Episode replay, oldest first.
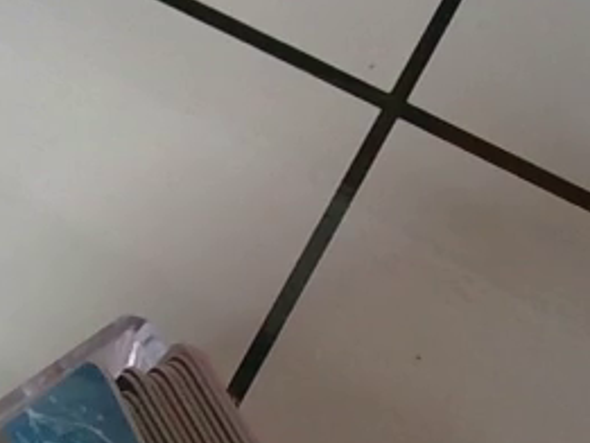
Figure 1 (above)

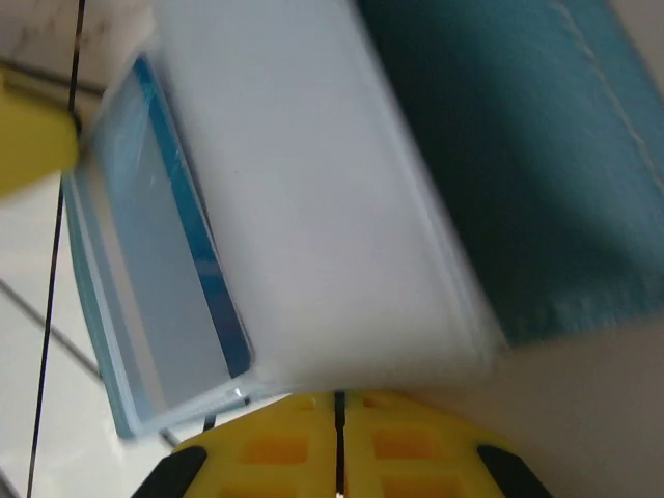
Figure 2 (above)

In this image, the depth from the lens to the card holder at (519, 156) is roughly 2.8 in.
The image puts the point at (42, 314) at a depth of 6.9 in.
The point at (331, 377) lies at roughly 2.9 in from the camera.
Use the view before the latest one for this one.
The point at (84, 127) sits 7.6 in from the camera.
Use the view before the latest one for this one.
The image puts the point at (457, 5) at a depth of 7.8 in.
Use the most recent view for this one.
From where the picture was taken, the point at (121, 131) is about 4.3 in away.
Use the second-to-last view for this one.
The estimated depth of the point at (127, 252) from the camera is 7.3 in.
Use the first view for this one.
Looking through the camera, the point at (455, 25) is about 7.8 in away.
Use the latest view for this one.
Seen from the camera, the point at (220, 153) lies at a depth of 3.3 in.
